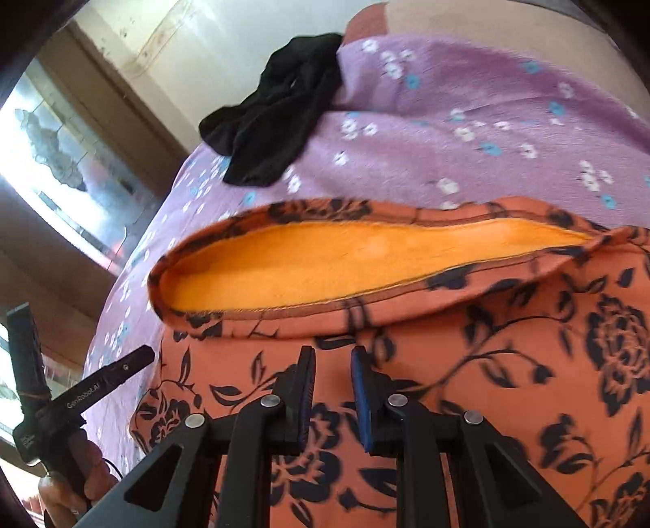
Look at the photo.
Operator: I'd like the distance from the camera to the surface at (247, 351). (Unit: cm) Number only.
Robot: 16
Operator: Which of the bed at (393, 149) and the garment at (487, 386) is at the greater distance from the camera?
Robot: bed
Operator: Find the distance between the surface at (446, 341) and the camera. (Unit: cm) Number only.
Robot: 12
